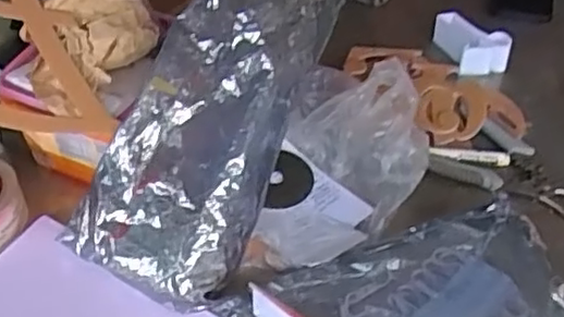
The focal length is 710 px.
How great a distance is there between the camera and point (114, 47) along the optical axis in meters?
0.71

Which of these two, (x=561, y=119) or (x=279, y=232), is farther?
(x=561, y=119)

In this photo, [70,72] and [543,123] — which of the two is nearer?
[70,72]

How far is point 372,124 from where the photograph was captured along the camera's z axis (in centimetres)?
75.7

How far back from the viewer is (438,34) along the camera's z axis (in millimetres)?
968

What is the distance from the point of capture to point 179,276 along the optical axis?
0.65 m

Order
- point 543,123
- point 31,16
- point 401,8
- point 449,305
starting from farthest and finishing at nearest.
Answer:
1. point 401,8
2. point 543,123
3. point 31,16
4. point 449,305

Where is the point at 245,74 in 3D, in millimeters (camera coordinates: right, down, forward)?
(-35, -80, 679)

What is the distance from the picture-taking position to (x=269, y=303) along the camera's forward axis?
0.65 metres

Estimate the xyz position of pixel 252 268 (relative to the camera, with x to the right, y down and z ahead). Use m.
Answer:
(-0.030, 0.108, 0.702)

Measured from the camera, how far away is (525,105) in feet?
2.95

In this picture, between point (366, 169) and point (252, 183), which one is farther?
point (366, 169)

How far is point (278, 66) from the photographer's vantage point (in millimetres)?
667

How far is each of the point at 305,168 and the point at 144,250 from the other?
0.735 feet

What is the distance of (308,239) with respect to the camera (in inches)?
28.83

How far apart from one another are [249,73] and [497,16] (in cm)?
50.3

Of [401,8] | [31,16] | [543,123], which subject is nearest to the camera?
[31,16]

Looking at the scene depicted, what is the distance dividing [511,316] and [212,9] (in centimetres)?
39.3

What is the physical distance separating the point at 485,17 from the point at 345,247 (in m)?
0.51

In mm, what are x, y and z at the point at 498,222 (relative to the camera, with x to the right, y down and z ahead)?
(205, 61, 707)

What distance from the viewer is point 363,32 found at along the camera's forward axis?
105.3 cm

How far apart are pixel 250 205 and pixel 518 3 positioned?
584mm

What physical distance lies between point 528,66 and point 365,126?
30.8cm
